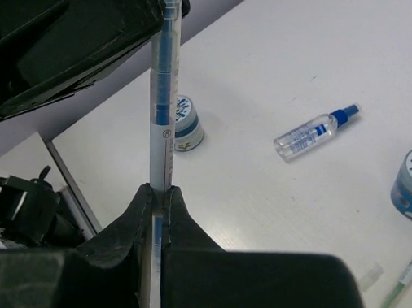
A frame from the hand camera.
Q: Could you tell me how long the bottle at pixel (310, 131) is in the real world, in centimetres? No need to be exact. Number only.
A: 13
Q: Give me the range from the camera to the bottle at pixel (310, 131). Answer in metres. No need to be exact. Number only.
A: 0.45
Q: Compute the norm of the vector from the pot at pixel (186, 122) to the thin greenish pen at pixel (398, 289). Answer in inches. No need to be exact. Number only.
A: 13
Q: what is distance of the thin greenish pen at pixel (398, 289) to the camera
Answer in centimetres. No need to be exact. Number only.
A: 33
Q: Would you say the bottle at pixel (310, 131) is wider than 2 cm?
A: Yes.
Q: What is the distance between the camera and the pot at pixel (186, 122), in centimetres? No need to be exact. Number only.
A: 49
